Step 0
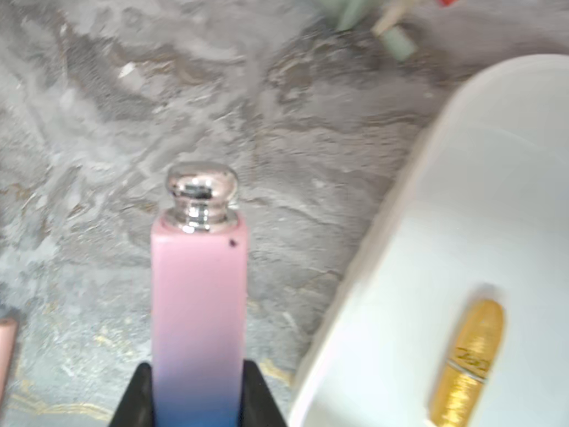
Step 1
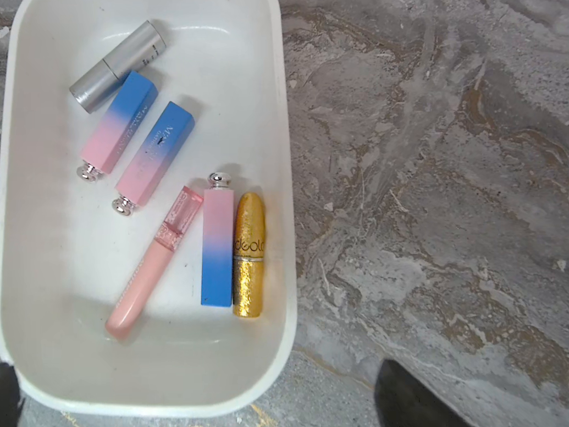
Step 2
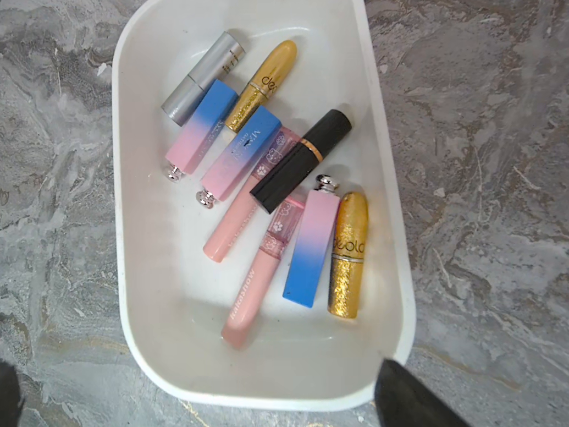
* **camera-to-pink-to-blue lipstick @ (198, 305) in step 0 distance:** 73mm.
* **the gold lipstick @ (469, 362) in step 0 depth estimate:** 253mm.
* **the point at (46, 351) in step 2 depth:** 303mm.
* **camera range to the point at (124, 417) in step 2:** 290mm.
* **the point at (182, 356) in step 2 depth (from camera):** 244mm.
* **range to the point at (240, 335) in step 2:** 267mm.
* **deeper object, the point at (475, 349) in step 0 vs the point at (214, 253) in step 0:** The point at (475, 349) in step 0.
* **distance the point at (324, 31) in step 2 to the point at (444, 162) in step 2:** 117mm.
